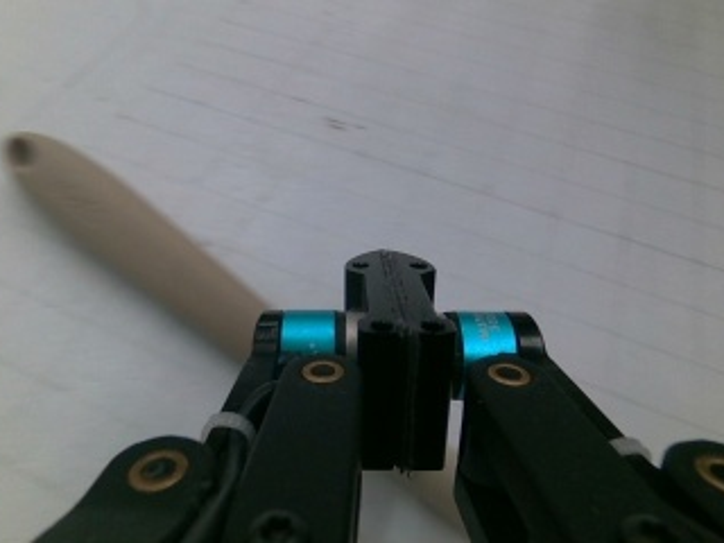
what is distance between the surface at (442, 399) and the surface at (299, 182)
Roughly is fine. 12 cm
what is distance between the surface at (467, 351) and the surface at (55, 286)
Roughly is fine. 13 cm
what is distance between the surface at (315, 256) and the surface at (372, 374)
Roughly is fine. 9 cm
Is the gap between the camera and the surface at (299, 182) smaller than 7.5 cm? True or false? false
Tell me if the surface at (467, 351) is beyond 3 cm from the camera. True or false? true
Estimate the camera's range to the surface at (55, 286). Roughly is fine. 14 cm
